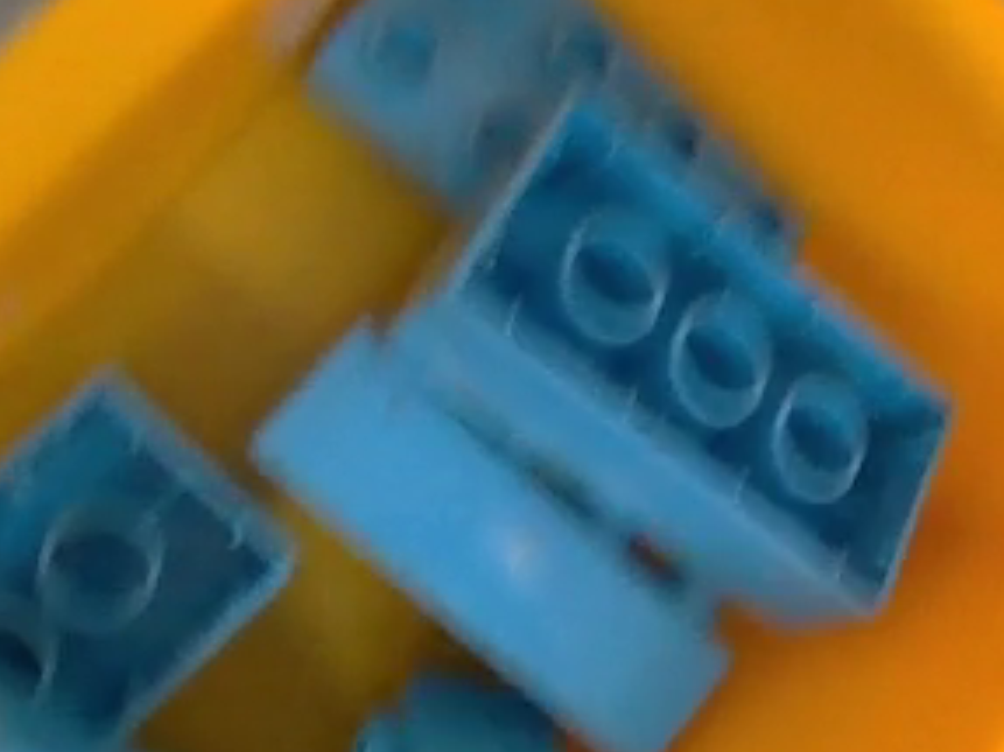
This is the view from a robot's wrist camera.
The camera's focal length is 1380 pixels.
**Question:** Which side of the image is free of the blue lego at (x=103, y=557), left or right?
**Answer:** right

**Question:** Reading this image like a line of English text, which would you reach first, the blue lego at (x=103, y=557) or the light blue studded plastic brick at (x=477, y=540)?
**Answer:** the blue lego

